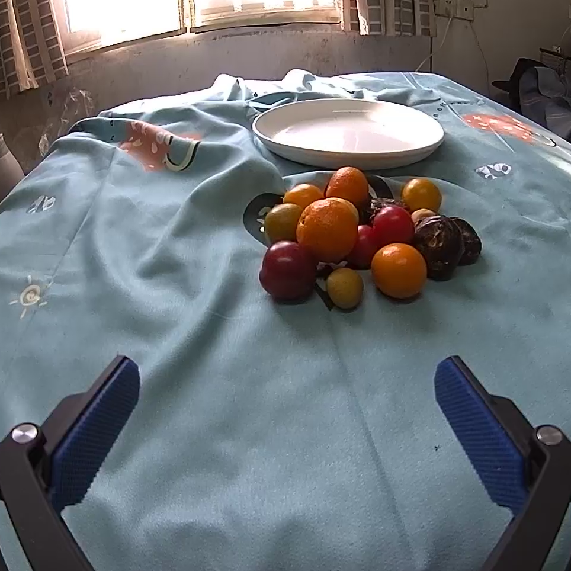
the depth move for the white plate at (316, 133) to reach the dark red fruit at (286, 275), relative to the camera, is closer
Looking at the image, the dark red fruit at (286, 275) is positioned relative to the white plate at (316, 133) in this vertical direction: down.
